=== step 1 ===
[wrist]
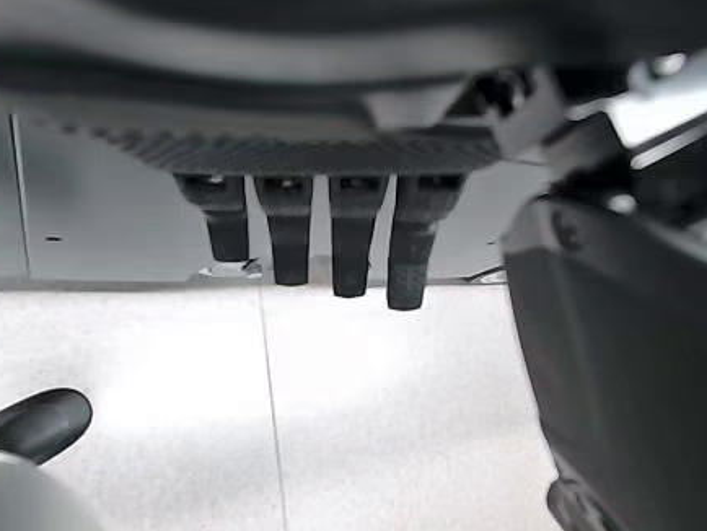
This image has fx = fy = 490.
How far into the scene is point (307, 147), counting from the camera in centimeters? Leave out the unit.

7.0

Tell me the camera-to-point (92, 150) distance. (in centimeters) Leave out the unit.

21.4

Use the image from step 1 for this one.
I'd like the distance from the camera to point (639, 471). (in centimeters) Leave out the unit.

8.4

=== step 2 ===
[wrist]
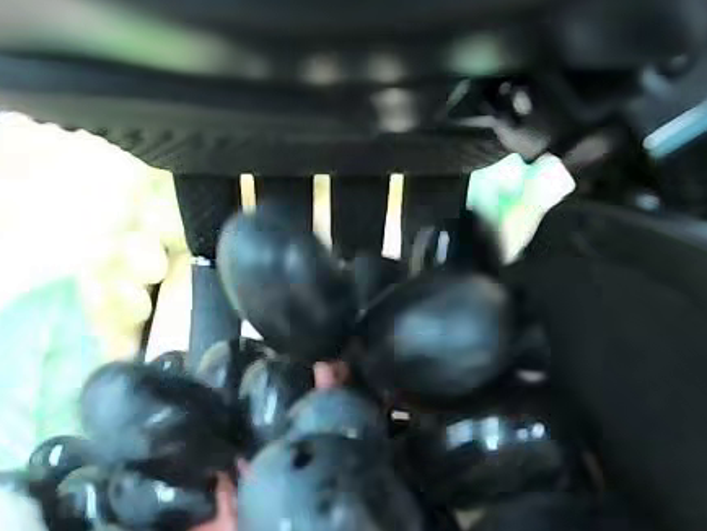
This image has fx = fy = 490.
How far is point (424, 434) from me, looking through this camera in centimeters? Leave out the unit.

7.6

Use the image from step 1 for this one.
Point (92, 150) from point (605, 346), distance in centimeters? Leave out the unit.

21.4

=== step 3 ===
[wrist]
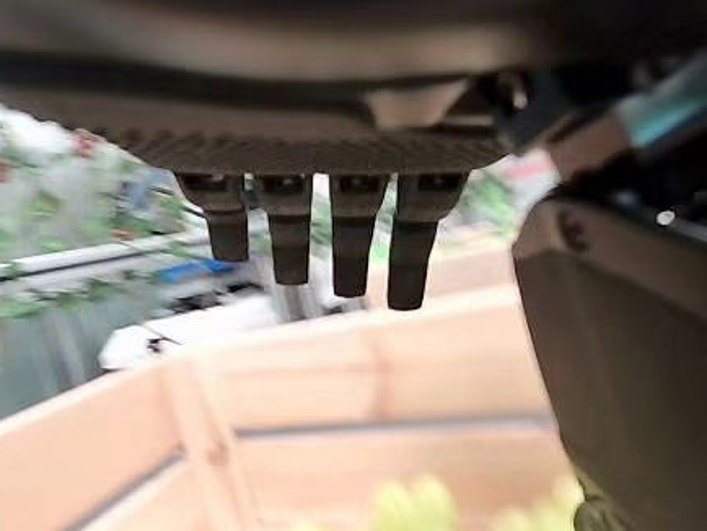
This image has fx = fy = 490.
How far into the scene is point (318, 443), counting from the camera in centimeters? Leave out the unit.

29.4

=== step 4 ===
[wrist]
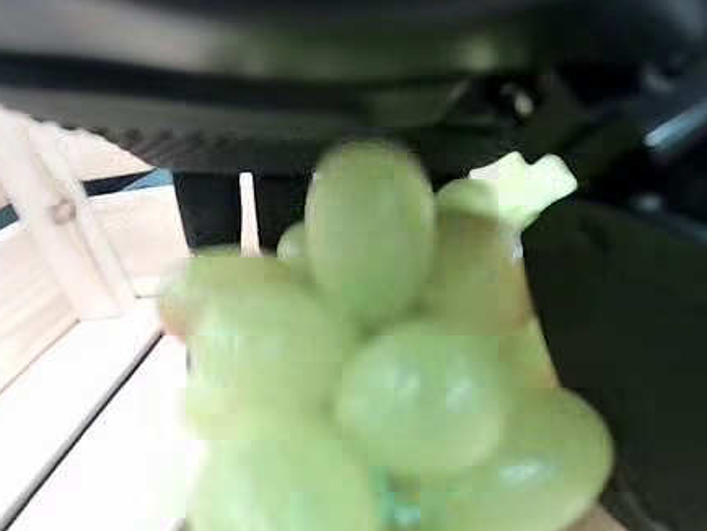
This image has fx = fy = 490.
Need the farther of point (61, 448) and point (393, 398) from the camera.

point (61, 448)

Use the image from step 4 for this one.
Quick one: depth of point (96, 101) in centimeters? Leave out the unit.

5.6

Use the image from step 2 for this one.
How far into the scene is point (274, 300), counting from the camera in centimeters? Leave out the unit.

7.4

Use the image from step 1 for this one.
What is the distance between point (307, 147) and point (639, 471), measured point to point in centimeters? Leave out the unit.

7.6

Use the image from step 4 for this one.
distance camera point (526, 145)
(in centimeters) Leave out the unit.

6.9

